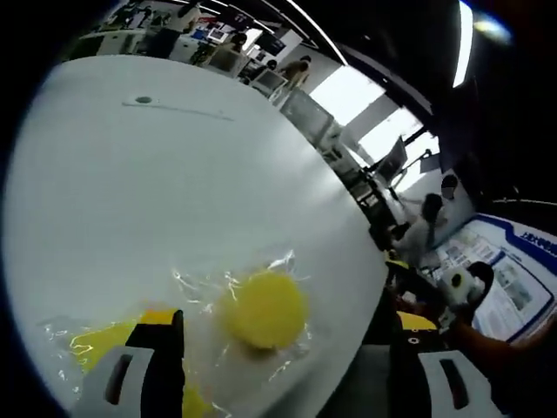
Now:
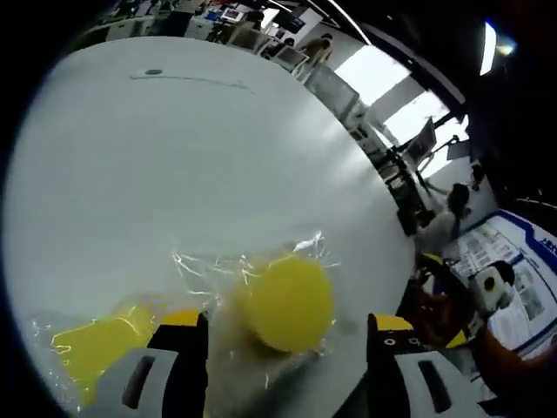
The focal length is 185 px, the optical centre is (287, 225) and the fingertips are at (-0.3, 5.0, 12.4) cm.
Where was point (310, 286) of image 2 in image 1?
[283, 294]
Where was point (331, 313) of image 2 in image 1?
[303, 319]
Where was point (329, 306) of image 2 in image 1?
[302, 314]
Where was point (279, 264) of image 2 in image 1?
[257, 278]
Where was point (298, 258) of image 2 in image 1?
[273, 273]
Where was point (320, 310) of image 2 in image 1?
[294, 316]
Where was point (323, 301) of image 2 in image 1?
[296, 309]
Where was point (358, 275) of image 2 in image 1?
[329, 287]
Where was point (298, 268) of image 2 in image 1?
[273, 282]
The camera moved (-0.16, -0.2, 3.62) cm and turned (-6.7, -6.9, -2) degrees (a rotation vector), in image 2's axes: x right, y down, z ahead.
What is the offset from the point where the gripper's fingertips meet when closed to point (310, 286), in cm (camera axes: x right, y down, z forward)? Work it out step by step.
Same point in image 1: (283, 294)
Lens distortion: small
Corrected for the turn = (283, 294) rotated by (6.7, 6.9, 2) degrees = (303, 271)
Parallax in y = 271 − 286 = -15 px
Pixels from centre = 271 − 225 = 46 px
Depth = (focal length × move down − pixels from centre × move ahead) / parallax = (185 × (-0.2) − 46 × 3.62) / (-15) = (-37 − 166.52) / (-15) = -203.52 / (-15) = 13.6 cm
Right of the camera = (x − centre x) × depth / focal length = (310 − 287) × 13.6 / 185 = 1.7 cm
Down from the camera = (y − centre y) × depth / focal length = (286 − 225) × 13.6 / 185 = 4.5 cm
From the fingertips = (right, down, depth) − fingertips = (1.7, 4.5, 13.6) − (-0.3, 5.0, 12.4) = (2.0, -0.5, 1.2) cm
Is that point where the fingertips would close? maybe
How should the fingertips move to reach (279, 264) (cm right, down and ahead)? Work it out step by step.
Same point in image 1: (257, 278)
Lens distortion: too large to triangulate
Estimated depth ≈ 12.7 cm
Right of the camera = (x − centre x) × depth / focal length = (279 − 287) × 12.7 / 185 = -0.5 cm
Down from the camera = (y − centre y) × depth / focal length = (264 − 225) × 12.7 / 185 = 2.7 cm
From the fingertips = (right, down, depth) − fingertips = (-0.5, 2.7, 12.7) − (-0.3, 5.0, 12.4) = (-0.2, -2.3, 0.3) cm
Is that point where the fingertips would close? no
